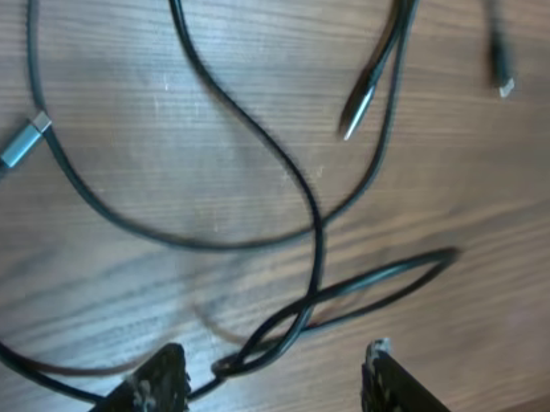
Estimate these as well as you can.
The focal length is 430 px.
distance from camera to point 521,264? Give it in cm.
32.9

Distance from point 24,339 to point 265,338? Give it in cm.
13.4

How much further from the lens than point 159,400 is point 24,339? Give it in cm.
15.1

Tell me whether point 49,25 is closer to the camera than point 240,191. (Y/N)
Y.

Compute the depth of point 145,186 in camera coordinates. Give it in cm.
22.8

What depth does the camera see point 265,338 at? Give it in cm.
27.1

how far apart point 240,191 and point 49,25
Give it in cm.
12.1

